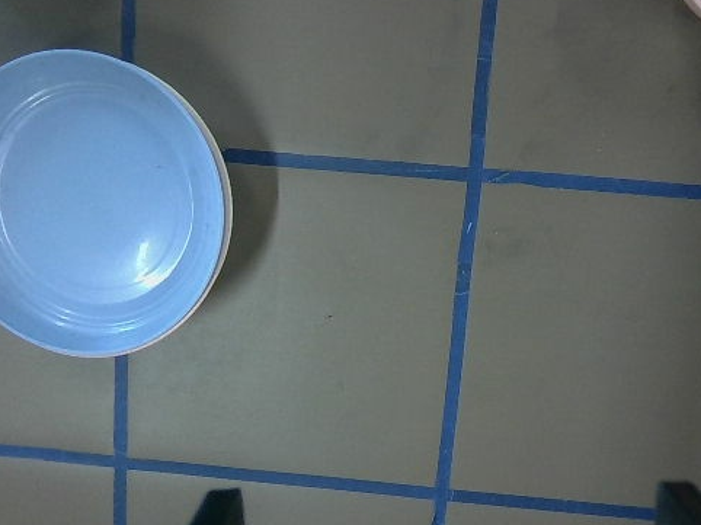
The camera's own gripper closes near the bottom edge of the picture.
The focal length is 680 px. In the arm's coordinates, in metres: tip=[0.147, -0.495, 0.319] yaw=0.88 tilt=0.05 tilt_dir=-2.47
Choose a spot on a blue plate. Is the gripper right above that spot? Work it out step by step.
Blue plate: at (83, 191)
Where the gripper would land: (435, 292)
Offset right in the picture ≈ -0.245 m
Offset up in the picture ≈ 0.078 m
Picture right, in the arm's axes = (cos(yaw), sin(yaw)) = (cos(0.88), sin(0.88)) = (0.637, 0.771)
Picture up, in the arm's axes = (-sin(yaw), cos(yaw)) = (-0.771, 0.637)
Move = offset right · picture right + offset up · picture up = -0.245 · (0.637, 0.771) + 0.078 · (-0.771, 0.637) = (-0.216, -0.139) m
Target = tip + move = (0.147, -0.495) + (-0.216, -0.139) = (-0.069, -0.634) m
Distance to move = √((-0.216)² + (-0.139)²) = 0.257 m
Lined up (within 0.02 m)? 0.257 ≥ 0.02, so no
